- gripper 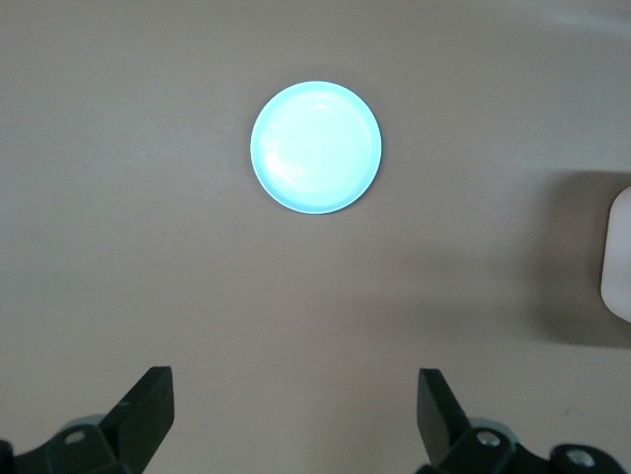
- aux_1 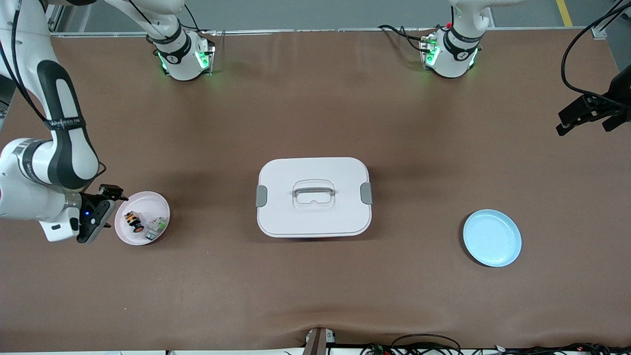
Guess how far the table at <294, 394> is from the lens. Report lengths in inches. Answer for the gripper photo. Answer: 25.2 inches
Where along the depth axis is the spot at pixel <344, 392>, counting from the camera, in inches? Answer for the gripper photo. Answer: 25.0 inches
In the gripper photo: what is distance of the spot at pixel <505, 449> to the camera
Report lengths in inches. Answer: 4.0 inches
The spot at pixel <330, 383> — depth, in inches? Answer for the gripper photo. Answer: 25.0 inches
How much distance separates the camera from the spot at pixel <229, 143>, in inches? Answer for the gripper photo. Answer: 24.0 inches
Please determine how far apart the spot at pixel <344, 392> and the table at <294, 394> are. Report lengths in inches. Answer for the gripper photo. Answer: 3.1 inches
